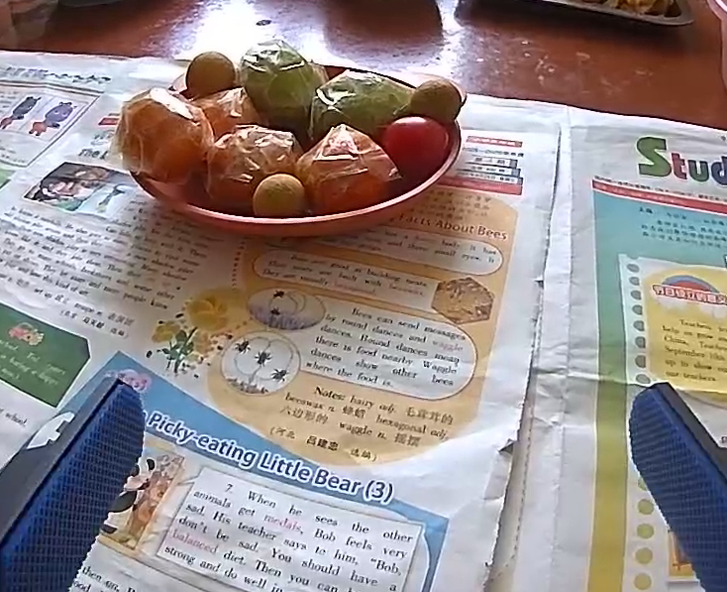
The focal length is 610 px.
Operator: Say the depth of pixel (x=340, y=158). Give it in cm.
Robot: 23.6
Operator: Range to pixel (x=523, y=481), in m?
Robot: 0.182
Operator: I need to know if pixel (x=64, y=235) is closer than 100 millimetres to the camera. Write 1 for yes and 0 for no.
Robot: 0
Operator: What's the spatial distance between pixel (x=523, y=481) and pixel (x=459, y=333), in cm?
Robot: 6.3
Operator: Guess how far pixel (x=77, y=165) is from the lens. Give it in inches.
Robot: 12.0
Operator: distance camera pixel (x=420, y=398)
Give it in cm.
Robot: 20.5
